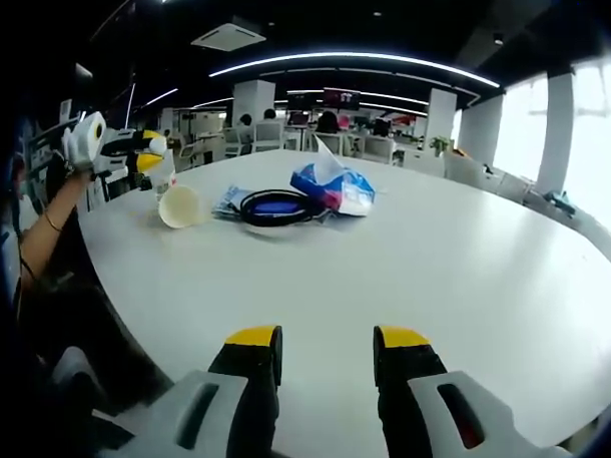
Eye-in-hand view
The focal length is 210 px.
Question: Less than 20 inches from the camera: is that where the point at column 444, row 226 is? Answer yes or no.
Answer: Yes.

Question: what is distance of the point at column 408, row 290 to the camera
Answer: 219 millimetres from the camera.

